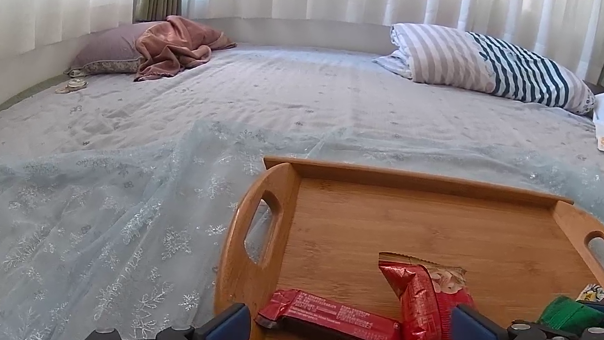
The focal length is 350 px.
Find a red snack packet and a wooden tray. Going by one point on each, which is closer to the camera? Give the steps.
Red snack packet: at (426, 288), depth ≈ 20.0 cm
Wooden tray: at (520, 243), depth ≈ 31.5 cm
Depths: 20.0 < 31.5
Answer: red snack packet
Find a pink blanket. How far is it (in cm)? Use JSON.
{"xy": [177, 44], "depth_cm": 91.4}
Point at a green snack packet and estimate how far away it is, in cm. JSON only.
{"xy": [567, 315], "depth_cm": 19.0}
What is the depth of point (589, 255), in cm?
30.3
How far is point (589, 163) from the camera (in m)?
0.662
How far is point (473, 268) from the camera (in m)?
0.275
